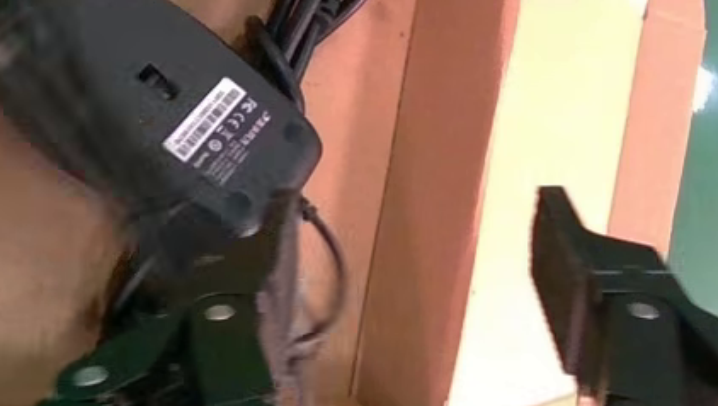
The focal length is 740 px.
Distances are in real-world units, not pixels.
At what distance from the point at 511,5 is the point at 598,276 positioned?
7.20 inches

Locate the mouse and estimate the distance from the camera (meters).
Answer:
(145, 114), 0.206 meters

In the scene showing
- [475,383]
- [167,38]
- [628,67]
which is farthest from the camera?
[628,67]

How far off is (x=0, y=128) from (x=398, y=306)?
0.16 meters

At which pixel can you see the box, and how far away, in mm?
(450, 129), 292 mm

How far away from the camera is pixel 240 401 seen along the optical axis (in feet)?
0.32

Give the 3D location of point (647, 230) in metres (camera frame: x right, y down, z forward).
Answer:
(0.168, 0.016, 0.429)

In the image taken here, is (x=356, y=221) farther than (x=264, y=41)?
Yes

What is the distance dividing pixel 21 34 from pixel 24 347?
0.10 metres

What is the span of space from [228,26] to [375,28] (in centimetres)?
6.5

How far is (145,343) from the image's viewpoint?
0.12 metres

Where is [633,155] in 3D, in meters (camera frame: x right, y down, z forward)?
(0.153, -0.027, 0.411)

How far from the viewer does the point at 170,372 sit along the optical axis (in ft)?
0.37

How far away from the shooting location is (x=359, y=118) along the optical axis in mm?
300

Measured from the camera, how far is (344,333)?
0.31m

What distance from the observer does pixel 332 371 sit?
305 millimetres

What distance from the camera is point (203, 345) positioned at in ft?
0.36

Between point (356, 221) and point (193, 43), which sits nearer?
point (193, 43)

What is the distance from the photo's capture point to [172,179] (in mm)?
212
